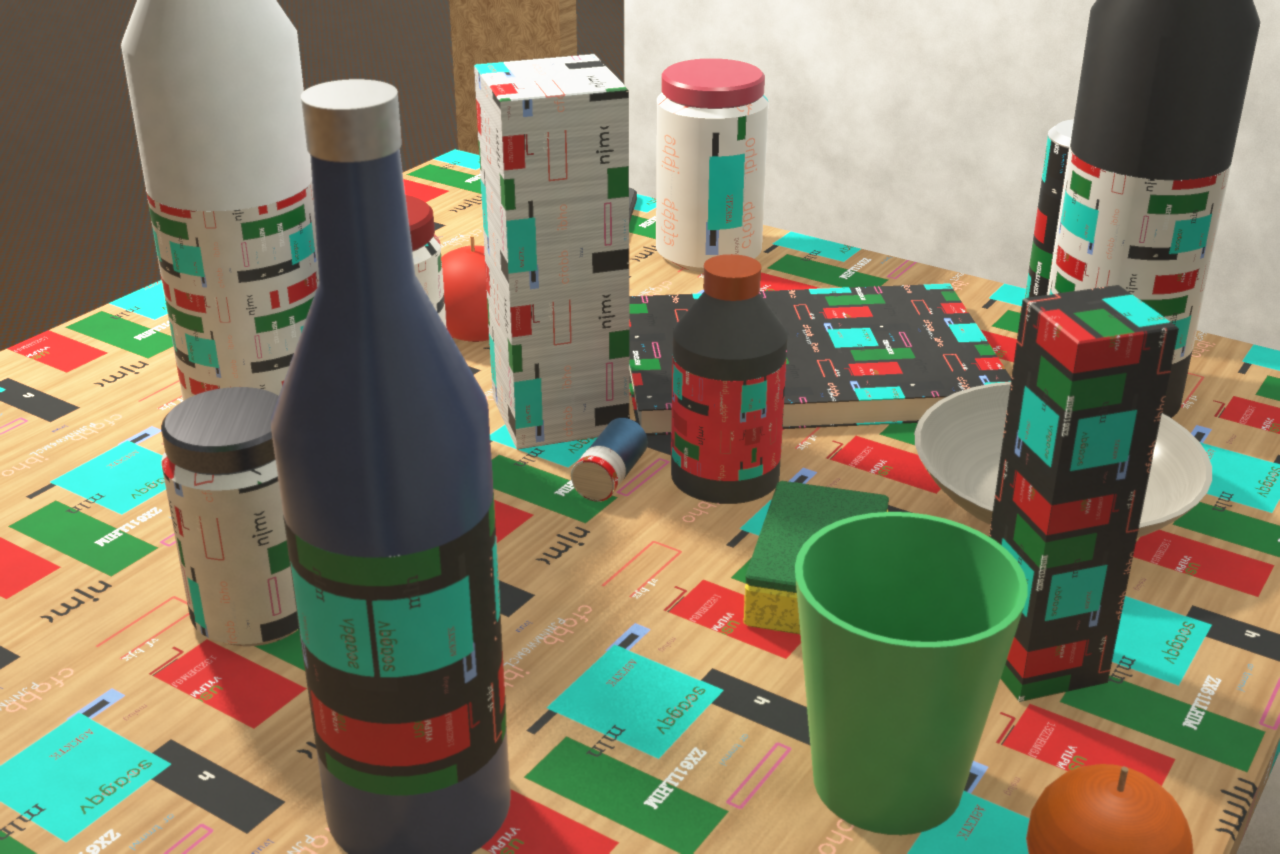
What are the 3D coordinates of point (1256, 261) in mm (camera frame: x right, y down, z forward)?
(511, -137, 1248)

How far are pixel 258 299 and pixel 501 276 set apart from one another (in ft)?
0.432

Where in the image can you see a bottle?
(389, 514)

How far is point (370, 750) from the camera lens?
22.13 inches

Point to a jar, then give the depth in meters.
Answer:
(229, 516), 0.670 meters

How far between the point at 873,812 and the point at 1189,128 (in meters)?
0.420

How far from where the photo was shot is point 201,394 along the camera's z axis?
697 mm

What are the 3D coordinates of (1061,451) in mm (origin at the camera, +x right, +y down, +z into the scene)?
(171, 10, 613)

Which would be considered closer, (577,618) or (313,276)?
(577,618)

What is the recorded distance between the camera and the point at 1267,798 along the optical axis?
4.794 feet

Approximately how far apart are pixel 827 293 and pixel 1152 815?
1.723ft

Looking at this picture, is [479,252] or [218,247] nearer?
[218,247]

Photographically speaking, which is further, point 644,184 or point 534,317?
point 644,184

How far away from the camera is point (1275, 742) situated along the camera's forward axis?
0.659m

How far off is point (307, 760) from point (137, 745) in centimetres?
7.6

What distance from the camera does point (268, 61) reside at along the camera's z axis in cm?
75.5

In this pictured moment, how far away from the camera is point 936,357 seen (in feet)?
3.061

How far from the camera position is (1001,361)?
38.06 inches

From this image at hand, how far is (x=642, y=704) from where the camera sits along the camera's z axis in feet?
2.225
